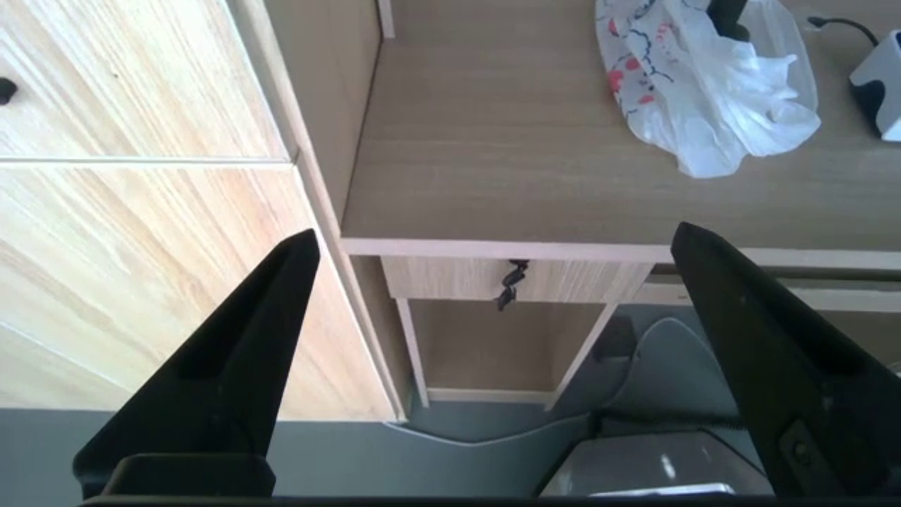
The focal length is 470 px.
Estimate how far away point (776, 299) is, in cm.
9.5
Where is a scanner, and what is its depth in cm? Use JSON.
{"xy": [879, 85], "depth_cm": 50.7}
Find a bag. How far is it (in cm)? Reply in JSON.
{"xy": [704, 85], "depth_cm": 41.5}
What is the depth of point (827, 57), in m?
0.59
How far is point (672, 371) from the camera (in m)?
1.07
